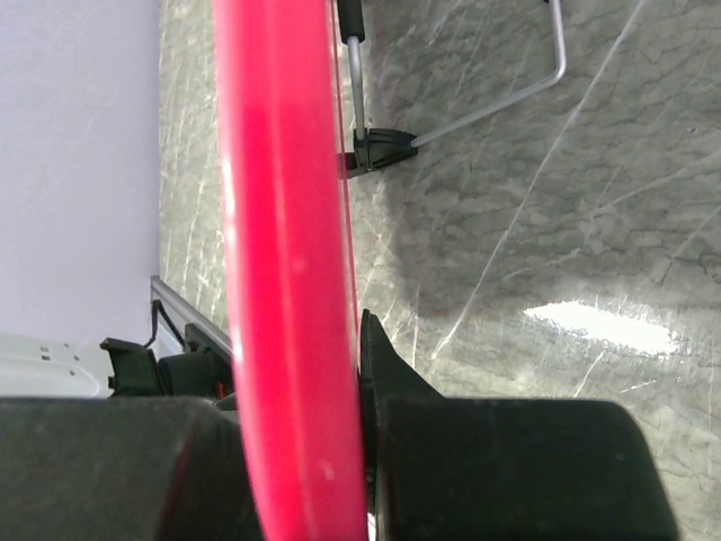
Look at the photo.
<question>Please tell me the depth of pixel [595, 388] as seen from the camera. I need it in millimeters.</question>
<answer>216mm</answer>
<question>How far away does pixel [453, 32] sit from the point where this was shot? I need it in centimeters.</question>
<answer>26.5cm</answer>
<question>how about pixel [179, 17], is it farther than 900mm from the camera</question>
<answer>No</answer>
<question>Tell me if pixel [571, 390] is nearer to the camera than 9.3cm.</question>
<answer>No</answer>
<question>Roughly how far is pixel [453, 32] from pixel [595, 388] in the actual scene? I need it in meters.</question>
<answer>0.216m</answer>
